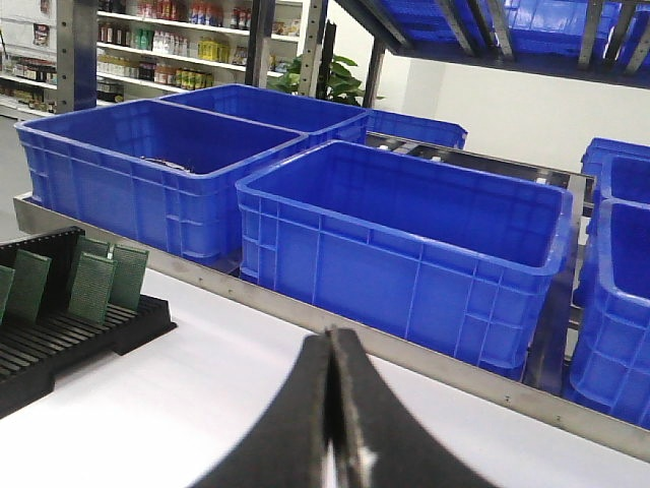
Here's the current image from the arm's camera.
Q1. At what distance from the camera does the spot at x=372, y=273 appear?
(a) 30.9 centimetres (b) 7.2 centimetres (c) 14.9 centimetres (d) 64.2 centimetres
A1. d

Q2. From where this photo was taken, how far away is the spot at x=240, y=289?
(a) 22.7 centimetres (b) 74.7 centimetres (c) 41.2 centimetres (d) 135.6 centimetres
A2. b

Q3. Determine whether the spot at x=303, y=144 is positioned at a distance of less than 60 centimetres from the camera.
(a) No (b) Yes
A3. a

